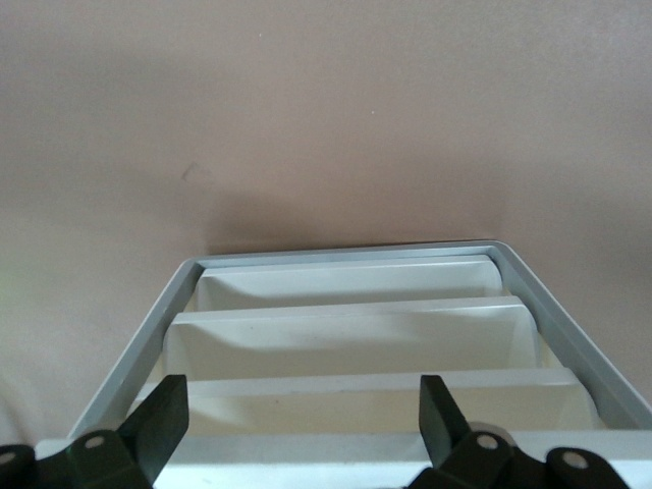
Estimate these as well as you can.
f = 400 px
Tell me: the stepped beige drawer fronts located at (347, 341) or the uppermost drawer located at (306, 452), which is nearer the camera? uppermost drawer
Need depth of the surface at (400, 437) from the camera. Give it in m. 0.165
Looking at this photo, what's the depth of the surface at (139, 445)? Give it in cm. 11.3
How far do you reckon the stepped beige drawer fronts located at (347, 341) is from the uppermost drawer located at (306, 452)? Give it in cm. 13.1
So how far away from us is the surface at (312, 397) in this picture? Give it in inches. 8.7
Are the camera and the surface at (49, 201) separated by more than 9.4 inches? Yes.
